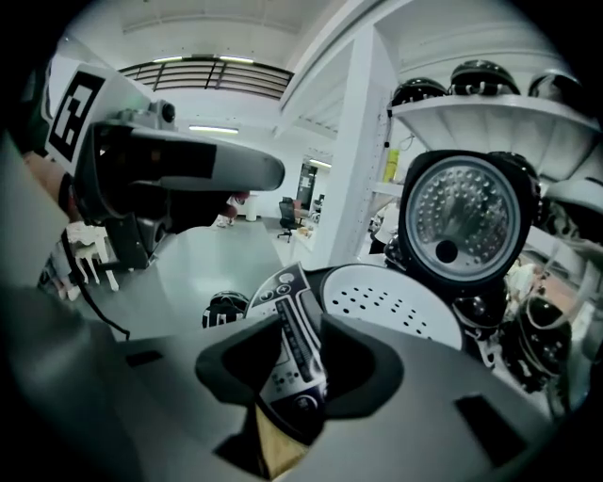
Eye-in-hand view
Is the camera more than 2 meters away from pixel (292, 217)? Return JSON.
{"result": true}
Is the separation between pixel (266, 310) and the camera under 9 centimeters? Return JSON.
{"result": false}
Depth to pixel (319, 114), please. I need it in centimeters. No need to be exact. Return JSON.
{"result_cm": 214}
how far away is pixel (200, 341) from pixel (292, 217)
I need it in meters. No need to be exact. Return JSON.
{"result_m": 3.72}
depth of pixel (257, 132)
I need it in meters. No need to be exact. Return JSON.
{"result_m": 3.23}
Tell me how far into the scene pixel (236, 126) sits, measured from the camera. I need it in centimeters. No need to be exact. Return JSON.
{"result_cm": 294}
